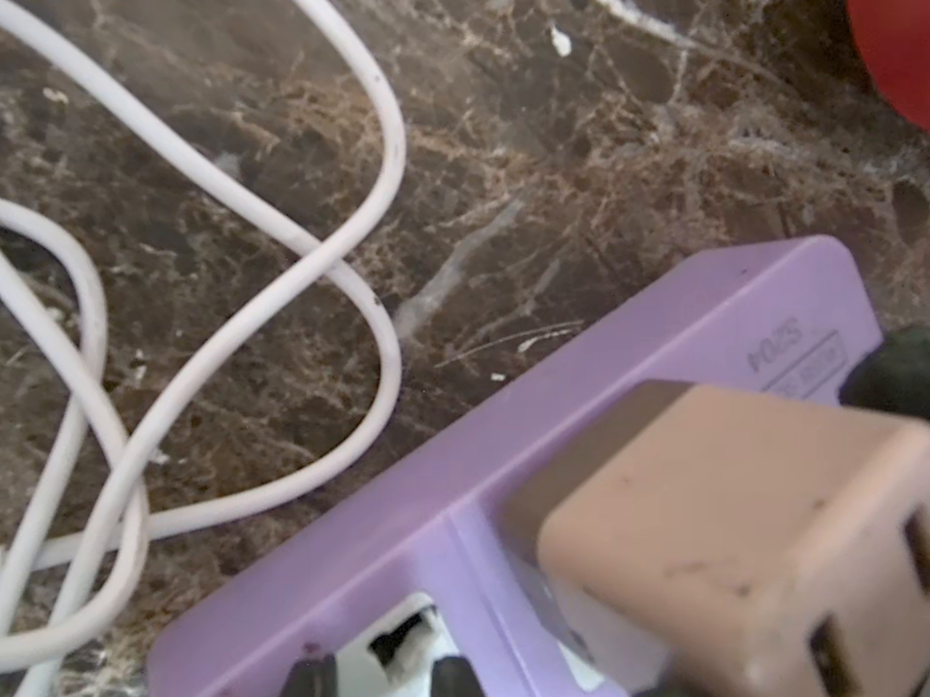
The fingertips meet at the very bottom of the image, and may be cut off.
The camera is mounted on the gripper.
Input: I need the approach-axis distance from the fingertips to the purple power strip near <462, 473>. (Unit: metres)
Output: 0.028 m.
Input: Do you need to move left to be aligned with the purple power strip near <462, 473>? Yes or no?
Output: No.
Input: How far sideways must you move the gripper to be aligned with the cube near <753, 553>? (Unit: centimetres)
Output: Right 4.0 cm.
